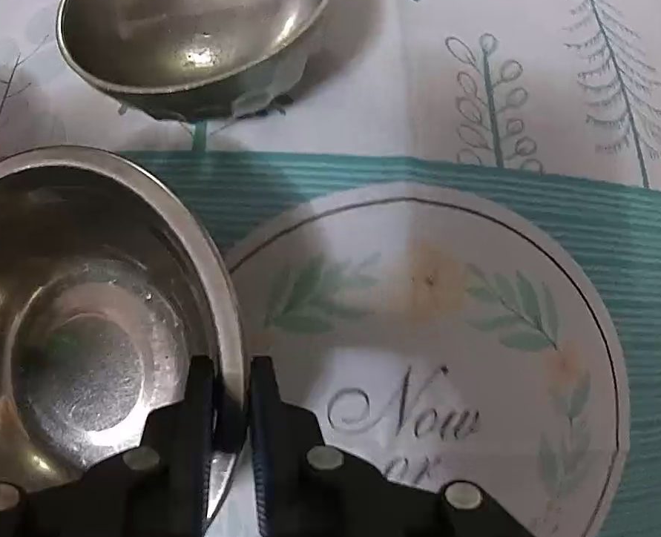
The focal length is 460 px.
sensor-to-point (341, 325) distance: 17 cm
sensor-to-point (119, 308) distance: 16 cm
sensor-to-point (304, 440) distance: 9 cm
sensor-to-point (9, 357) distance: 15 cm
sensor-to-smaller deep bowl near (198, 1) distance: 16 cm
